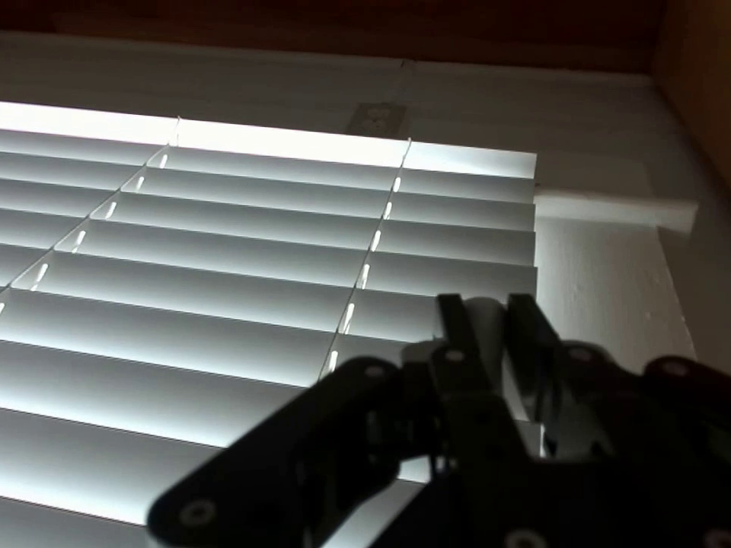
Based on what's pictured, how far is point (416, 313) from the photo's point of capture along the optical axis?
13.25 inches

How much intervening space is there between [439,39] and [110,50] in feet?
1.875

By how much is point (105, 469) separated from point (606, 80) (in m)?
0.909

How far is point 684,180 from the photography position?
2.079ft

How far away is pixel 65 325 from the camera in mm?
335

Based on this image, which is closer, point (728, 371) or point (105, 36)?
point (728, 371)

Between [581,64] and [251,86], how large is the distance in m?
0.552

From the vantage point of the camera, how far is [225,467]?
0.304ft

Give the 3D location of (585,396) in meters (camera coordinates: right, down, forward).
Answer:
(0.043, 0.024, 0.107)

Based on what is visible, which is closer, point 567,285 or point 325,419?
point 325,419

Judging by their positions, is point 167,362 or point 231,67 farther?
point 231,67

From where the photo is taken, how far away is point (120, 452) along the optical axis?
27.6 cm

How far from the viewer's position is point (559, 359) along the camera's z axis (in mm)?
126

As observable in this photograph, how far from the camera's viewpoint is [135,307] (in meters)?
0.343

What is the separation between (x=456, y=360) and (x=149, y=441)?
210mm

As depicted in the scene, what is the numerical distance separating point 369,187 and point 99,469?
277 millimetres

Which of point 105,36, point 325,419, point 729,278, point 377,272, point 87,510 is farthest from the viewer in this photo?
point 105,36

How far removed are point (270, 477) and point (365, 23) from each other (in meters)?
0.994

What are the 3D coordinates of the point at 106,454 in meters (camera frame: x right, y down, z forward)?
(-0.125, 0.088, 0.275)

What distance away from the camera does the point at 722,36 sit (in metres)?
0.667

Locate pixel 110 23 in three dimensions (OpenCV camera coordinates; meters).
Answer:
(-0.467, -0.460, 1.043)

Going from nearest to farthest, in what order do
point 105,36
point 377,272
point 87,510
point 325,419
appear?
point 325,419, point 87,510, point 377,272, point 105,36

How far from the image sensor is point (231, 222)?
41.4 cm
